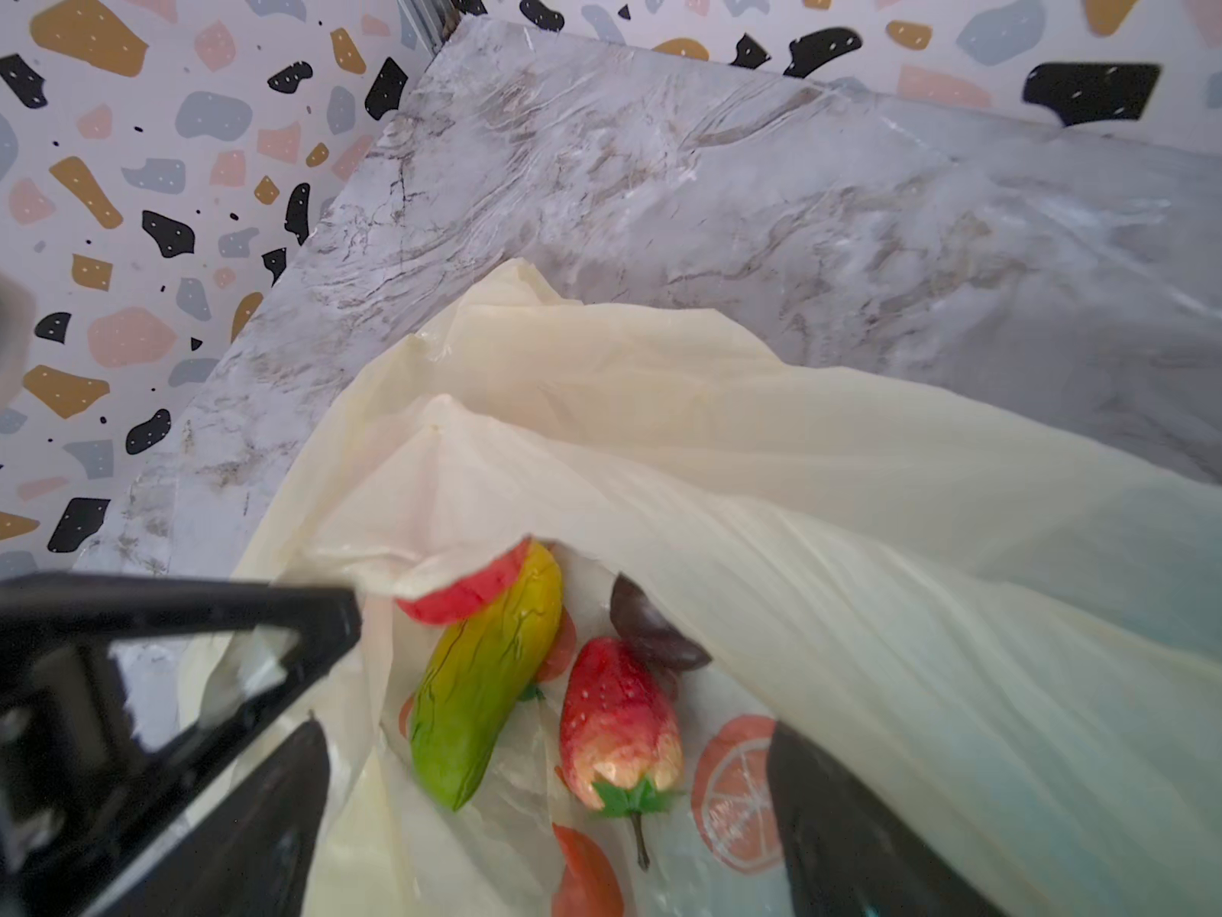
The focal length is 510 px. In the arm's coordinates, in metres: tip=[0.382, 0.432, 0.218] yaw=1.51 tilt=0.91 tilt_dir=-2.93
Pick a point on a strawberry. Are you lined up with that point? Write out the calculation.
Strawberry: pixel (616, 715)
Where the gripper would land, going straight down: (658, 708)
Offset right in the picture ≈ -0.017 m
Offset up in the picture ≈ -0.003 m
Picture right, in the arm's axes = (cos(yaw), sin(yaw)) = (cos(1.51), sin(1.51)) = (0.061, 0.998)
Picture up, in the arm's axes = (-sin(yaw), cos(yaw)) = (-0.998, 0.061)
Move = offset right * picture right + offset up * picture up = -0.017 * (0.061, 0.998) + (-0.003) * (-0.998, 0.061) = (0.002, -0.017) m
Target = tip + move = (0.382, 0.432) + (0.002, -0.017) = (0.384, 0.415) m
Length of the move = sqrt(0.002^2 + (-0.017)^2) = 0.017 m
Lined up (within 0.02 m)? 0.017 < 0.02, so yes
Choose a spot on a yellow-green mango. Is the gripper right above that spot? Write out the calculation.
Yellow-green mango: pixel (486, 682)
Where the gripper would land, going straight down: (658, 708)
Offset right in the picture ≈ -0.082 m
Offset up in the picture ≈ 0.010 m
Picture right, in the arm's axes = (cos(yaw), sin(yaw)) = (cos(1.51), sin(1.51)) = (0.061, 0.998)
Picture up, in the arm's axes = (-sin(yaw), cos(yaw)) = (-0.998, 0.061)
Move = offset right * picture right + offset up * picture up = -0.082 * (0.061, 0.998) + 0.010 * (-0.998, 0.061) = (-0.015, -0.081) m
Target = tip + move = (0.382, 0.432) + (-0.015, -0.081) = (0.367, 0.351) m
Length of the move = sqrt((-0.015)^2 + (-0.081)^2) = 0.082 m
Lined up (within 0.02 m)? 0.082 >= 0.02, so no
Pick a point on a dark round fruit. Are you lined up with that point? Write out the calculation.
Dark round fruit: pixel (653, 635)
Where the gripper would land, going straight down: (658, 708)
Offset right in the picture ≈ 0.001 m
Offset up in the picture ≈ 0.028 m
Picture right, in the arm's axes = (cos(yaw), sin(yaw)) = (cos(1.51), sin(1.51)) = (0.061, 0.998)
Picture up, in the arm's axes = (-sin(yaw), cos(yaw)) = (-0.998, 0.061)
Move = offset right * picture right + offset up * picture up = 0.001 * (0.061, 0.998) + 0.028 * (-0.998, 0.061) = (-0.028, 0.003) m
Target = tip + move = (0.382, 0.432) + (-0.028, 0.003) = (0.354, 0.435) m
Length of the move = sqrt((-0.028)^2 + 0.003^2) = 0.028 m
Lined up (within 0.02 m)? 0.028 >= 0.02, so no
